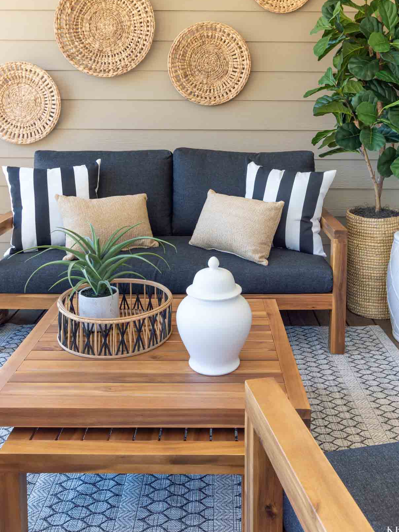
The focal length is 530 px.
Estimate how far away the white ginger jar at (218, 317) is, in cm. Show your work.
Opposite edges: (228, 270), (195, 372)
Real span ≈ 30.5 cm
Apparent span = √((228 − 195)² + (372 − 270)²) = 107 px
Distance = focal length × real span / apparent span = 530 × 30.5 / 107 = 151.1 cm
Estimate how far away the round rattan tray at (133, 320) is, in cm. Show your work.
Opposite edges: (57, 318), (172, 318)
Real span ≈ 37.2 cm
Apparent span = 172 − 57 = 115 px
Distance = focal length × real span / apparent span = 530 × 37.2 / 115 = 171.4 cm
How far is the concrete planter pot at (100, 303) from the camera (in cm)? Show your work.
Opposite edges: (77, 302), (119, 302)
Real span ≈ 13.5 cm
Apparent span = 119 − 77 = 42 px
Distance = focal length × real span / apparent span = 530 × 13.5 / 42 = 170.4 cm
